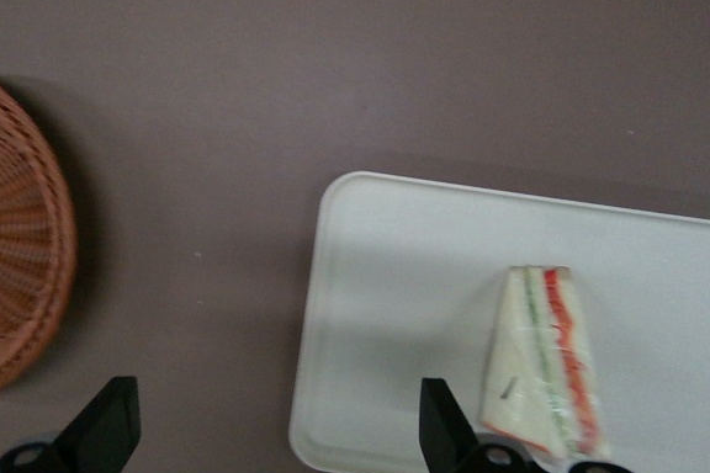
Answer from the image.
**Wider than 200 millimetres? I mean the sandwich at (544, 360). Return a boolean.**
False

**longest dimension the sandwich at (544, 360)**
Approximately 14.3 centimetres.

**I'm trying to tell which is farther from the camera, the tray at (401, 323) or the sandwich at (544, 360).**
The tray.

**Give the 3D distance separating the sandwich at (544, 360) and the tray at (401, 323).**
Approximately 11.4 centimetres.

